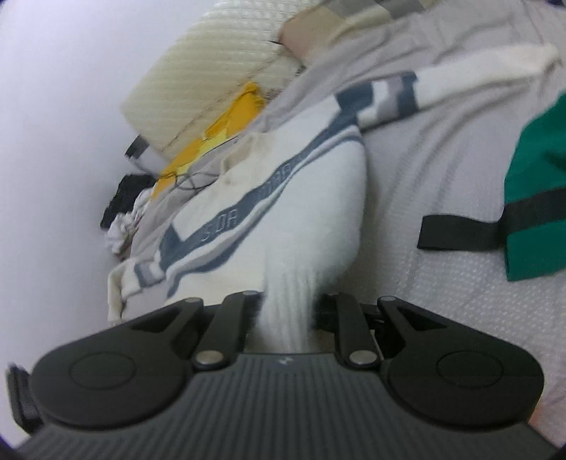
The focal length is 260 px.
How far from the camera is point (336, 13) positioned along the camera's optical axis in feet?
2.46

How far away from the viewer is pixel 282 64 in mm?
1005

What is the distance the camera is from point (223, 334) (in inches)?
2.66

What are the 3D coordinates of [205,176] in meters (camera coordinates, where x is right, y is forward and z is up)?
(-0.274, 0.811, 0.144)

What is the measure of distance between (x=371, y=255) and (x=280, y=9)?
1.11 m

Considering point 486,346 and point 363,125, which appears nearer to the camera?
point 486,346

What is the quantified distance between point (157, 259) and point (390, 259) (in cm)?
64.2

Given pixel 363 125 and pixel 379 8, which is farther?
pixel 379 8

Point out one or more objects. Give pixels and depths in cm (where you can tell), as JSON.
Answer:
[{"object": "bedspread", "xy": [424, 170], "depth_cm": 28.0}, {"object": "sleeve", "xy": [460, 74]}, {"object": "green garment", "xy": [534, 199]}]

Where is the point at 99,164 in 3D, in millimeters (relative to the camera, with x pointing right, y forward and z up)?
(-1217, 1326, 362)

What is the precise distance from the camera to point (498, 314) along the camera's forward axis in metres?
0.14

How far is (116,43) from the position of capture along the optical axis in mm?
901

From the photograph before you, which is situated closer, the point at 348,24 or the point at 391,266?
the point at 391,266

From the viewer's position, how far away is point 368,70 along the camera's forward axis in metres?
0.57

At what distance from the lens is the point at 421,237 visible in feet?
0.73

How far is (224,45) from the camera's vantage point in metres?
0.94

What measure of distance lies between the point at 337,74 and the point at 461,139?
19.38 inches

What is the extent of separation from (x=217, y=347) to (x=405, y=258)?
209 millimetres
